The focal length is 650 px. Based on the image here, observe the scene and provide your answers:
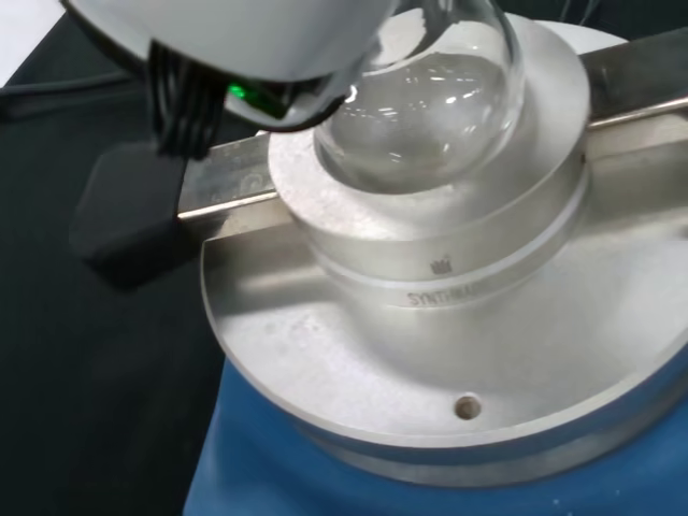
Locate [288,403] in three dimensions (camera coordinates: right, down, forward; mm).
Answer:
(-14, 34, 155)

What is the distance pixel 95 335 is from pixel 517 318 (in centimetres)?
23.2

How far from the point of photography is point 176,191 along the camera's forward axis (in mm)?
176

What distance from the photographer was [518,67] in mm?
145

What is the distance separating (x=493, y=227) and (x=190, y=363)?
187mm

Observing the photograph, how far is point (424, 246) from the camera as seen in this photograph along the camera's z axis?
0.142 metres

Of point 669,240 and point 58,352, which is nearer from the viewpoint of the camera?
point 669,240

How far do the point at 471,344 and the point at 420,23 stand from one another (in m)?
0.071

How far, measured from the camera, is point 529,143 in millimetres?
143

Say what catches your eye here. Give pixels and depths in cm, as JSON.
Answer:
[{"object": "round plate", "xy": [450, 354], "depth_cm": 15.0}]

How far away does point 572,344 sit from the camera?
14.3 centimetres

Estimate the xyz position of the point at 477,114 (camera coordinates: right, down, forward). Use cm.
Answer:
(2.8, -3.1, 14.0)

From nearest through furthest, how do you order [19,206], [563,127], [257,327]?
[563,127] < [257,327] < [19,206]

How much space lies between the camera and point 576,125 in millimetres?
142

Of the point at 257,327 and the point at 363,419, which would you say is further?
the point at 257,327

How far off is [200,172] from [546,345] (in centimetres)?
10.0

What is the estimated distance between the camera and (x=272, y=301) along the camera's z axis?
17.5 centimetres

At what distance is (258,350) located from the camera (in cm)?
16.6
